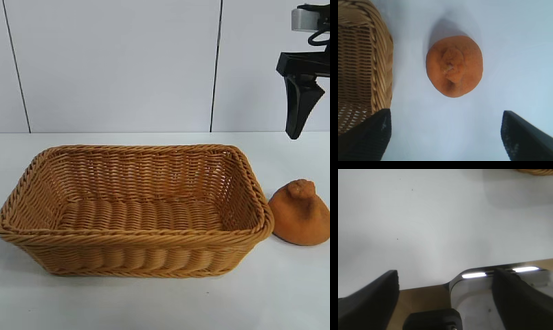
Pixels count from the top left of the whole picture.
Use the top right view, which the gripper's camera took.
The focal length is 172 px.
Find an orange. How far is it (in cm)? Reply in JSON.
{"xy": [454, 66], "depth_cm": 19.2}
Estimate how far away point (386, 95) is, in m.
0.200
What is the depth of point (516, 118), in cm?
10.5
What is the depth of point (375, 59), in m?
0.176
